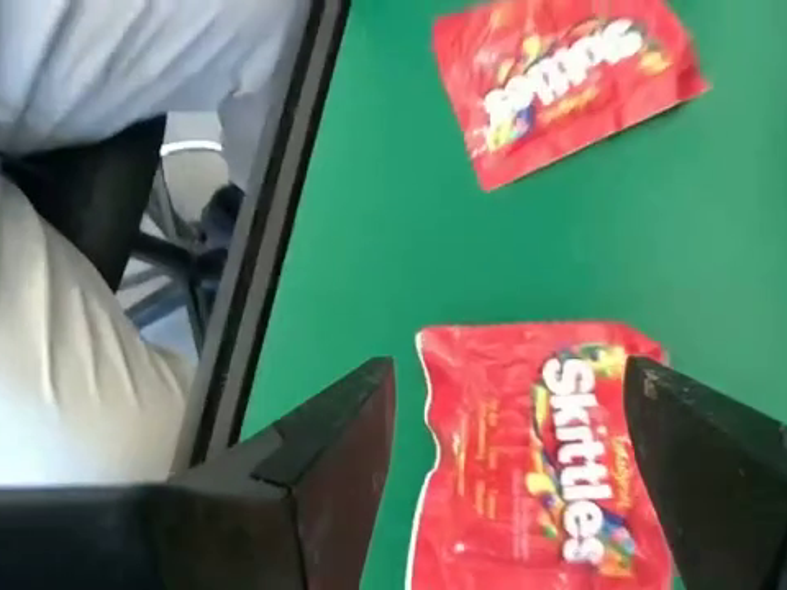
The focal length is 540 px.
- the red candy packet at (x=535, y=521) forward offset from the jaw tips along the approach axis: 25 mm
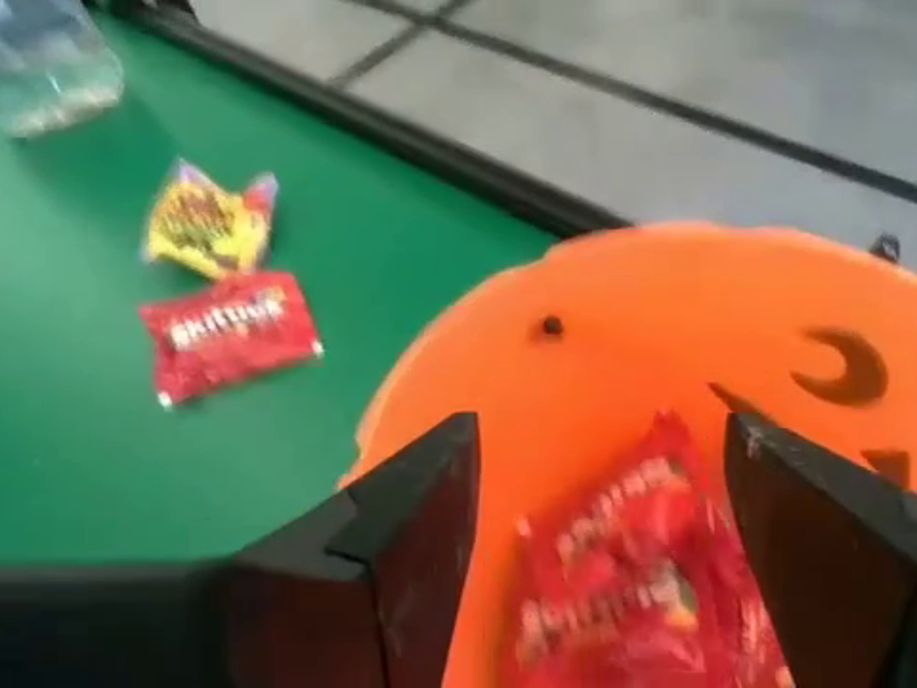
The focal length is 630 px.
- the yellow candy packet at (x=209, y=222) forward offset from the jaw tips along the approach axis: 271 mm
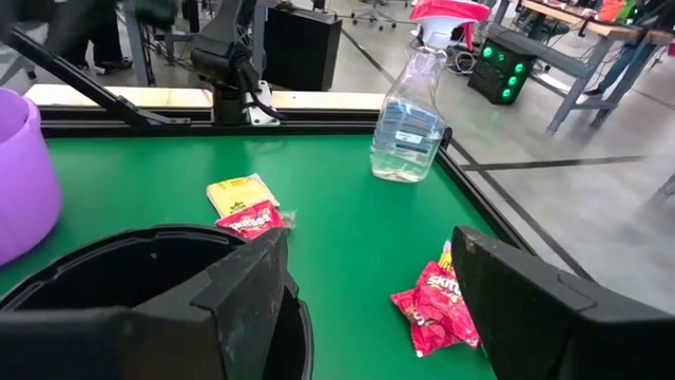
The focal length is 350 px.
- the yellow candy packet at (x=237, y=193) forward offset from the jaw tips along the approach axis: 346 mm
